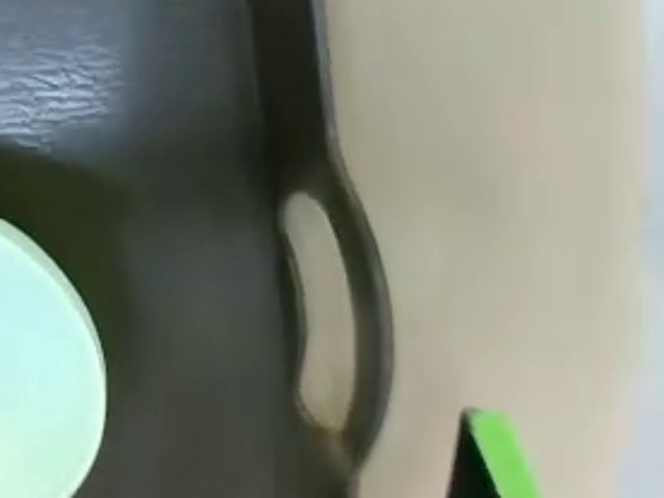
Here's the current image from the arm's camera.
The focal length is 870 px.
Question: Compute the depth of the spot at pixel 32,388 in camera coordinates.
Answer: 23.7 cm

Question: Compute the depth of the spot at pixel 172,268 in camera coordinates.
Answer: 28.5 cm

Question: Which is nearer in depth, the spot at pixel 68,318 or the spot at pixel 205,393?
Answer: the spot at pixel 68,318

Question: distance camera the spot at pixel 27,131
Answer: 26.1 cm

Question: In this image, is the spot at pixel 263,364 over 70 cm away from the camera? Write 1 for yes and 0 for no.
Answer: 0

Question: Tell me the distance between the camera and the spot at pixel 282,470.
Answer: 31.7 cm

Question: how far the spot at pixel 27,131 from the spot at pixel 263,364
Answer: 11.3 cm

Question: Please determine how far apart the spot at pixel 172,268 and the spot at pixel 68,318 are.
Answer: 6.1 cm

